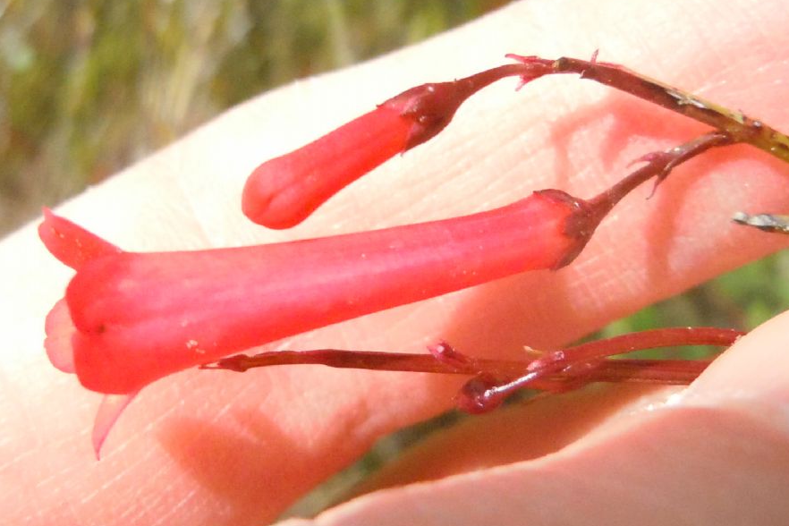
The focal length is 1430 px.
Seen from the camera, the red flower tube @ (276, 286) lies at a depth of 6.9cm.
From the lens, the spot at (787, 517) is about 6.1cm away.
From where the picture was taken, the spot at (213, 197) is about 9.6cm away.
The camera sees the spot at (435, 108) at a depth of 7.3cm.
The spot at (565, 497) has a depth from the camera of 6.2cm.
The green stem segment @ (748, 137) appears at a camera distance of 7.4cm.
